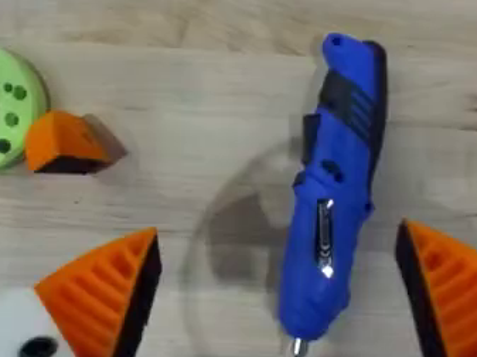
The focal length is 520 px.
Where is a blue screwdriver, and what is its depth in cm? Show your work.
Location: (330, 186)
Edge pixels: (308, 343), (357, 40)
Size in the image = √((357 - 308)² + (343 - 40)²) = 307 px
Physical size ≈ 20.5 cm
Distance = focal length · physical size / size in the image = 520 · 20.5 / 307 = 34.7 cm
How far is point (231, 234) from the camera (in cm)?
38.2
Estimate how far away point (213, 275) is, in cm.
38.4
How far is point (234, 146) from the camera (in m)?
0.378
